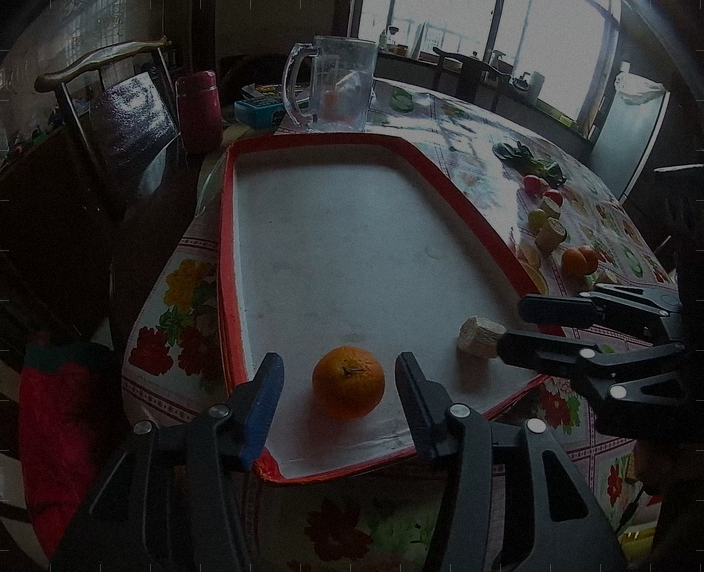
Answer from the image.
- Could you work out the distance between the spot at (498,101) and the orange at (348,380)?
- approx. 177.1 cm
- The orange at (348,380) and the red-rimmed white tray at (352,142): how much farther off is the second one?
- approx. 17.2 cm
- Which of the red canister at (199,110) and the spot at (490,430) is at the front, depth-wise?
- the spot at (490,430)
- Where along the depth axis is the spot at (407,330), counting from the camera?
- approx. 16.5 cm
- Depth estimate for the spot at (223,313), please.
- approx. 12.5 cm
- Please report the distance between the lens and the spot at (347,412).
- approx. 11.3 cm
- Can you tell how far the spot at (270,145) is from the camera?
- approx. 26.0 cm
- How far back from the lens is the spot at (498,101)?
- approx. 109.5 cm
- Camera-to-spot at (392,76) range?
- approx. 118.9 cm
